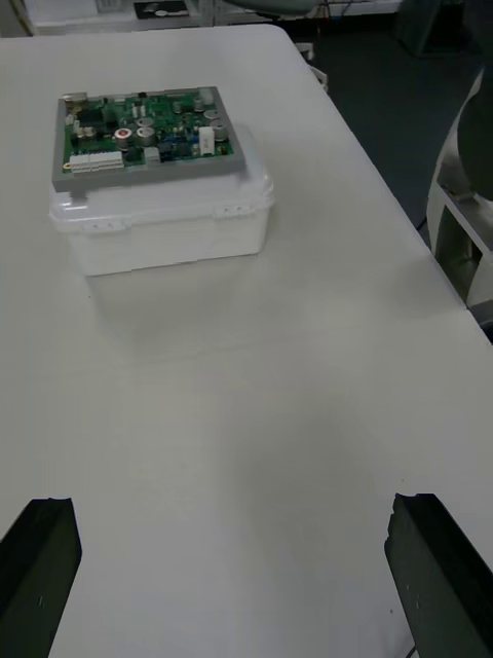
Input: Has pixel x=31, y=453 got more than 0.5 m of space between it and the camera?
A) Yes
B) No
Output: B
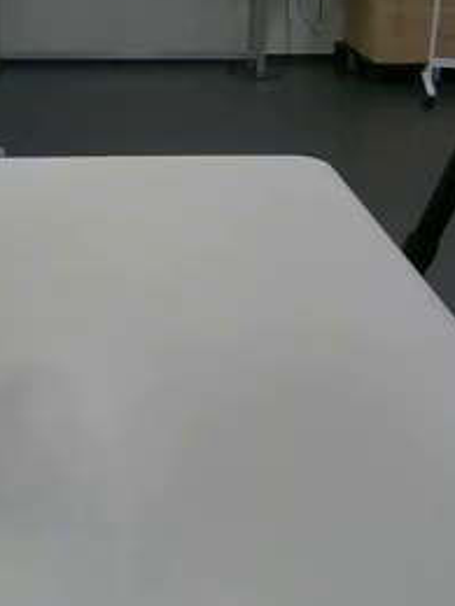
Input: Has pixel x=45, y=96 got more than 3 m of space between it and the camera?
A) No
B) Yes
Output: B
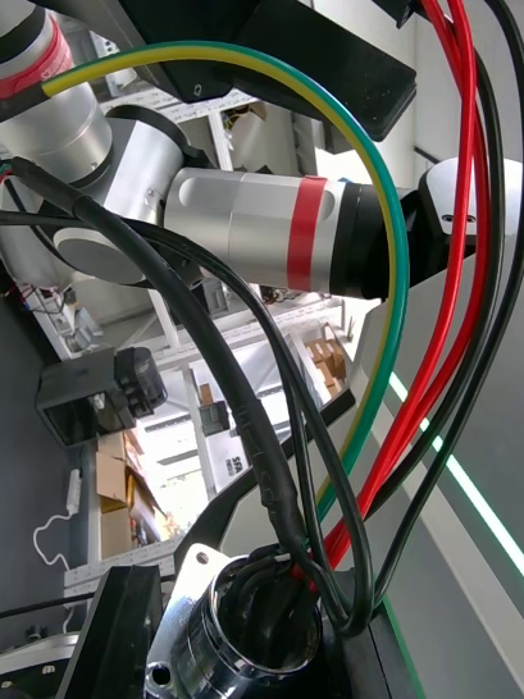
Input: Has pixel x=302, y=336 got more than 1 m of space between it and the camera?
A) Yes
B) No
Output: A
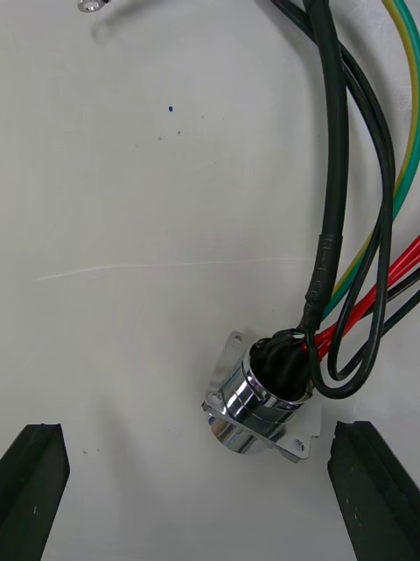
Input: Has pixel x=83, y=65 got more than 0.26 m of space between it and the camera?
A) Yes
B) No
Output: B
